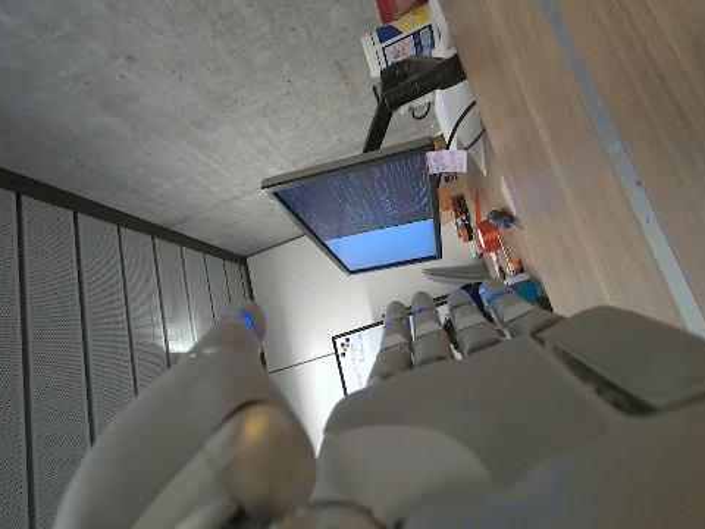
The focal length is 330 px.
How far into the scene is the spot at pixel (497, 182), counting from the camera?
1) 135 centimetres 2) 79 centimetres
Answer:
2) 79 centimetres
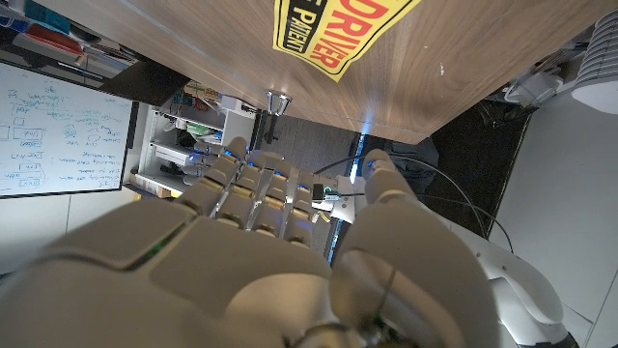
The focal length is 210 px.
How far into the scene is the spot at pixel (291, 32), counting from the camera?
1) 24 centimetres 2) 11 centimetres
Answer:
1) 24 centimetres
